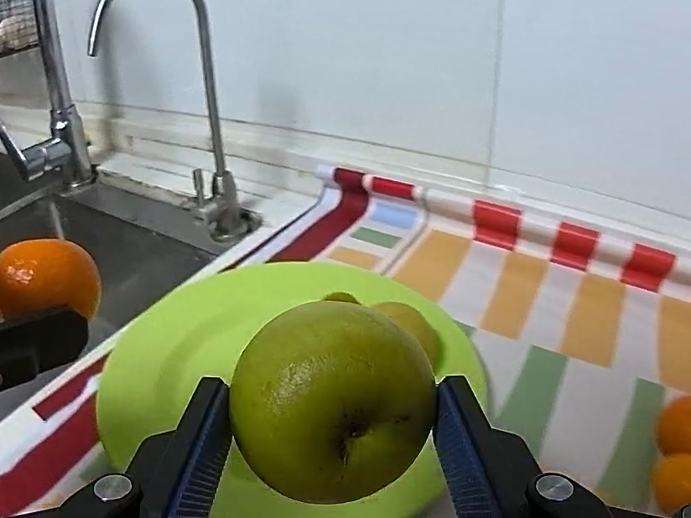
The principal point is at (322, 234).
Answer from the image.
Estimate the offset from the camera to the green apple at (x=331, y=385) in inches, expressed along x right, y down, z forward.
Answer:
(0.0, 1.1, 4.0)
